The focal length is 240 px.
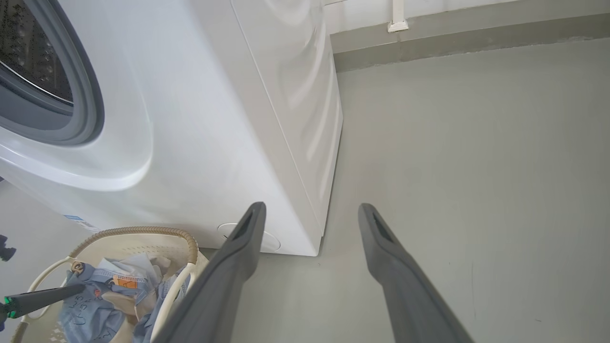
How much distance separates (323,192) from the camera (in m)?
0.43

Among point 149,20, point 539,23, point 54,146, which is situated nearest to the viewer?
point 149,20

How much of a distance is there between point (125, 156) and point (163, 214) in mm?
116

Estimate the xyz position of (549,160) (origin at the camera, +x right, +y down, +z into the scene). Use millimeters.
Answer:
(456, -20, 415)

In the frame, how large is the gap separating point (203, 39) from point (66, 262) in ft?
1.60

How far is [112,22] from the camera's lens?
6.26 inches

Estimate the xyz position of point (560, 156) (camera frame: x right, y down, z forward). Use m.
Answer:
(0.477, -0.027, 0.413)

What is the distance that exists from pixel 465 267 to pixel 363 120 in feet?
1.37

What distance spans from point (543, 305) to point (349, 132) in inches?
18.78

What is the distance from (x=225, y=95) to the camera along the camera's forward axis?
0.18m

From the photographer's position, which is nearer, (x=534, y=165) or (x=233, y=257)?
(x=233, y=257)

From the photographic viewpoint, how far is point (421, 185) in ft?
1.51

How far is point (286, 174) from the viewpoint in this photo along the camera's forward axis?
0.27m

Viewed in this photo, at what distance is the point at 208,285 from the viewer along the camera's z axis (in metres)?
0.06

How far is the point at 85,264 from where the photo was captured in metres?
0.34

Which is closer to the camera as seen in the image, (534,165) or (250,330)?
(250,330)

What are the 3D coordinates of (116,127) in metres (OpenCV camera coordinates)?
(-0.219, -0.051, 0.269)

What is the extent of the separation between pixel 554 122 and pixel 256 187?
626mm

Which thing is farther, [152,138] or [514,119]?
[514,119]

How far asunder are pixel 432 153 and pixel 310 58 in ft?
1.09

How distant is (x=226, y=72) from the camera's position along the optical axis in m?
0.17

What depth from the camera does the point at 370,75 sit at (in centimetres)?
80.2

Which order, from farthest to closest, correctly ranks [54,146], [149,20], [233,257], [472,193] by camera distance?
[472,193]
[54,146]
[149,20]
[233,257]
